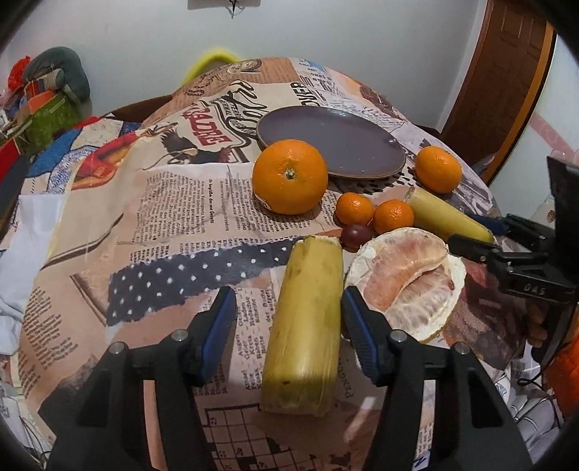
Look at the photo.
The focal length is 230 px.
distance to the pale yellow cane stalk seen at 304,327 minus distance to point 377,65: -1.160 meters
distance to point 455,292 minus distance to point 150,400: 0.043 meters
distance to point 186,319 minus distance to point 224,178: -0.087 meters
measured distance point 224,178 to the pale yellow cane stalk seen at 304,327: 0.156 meters
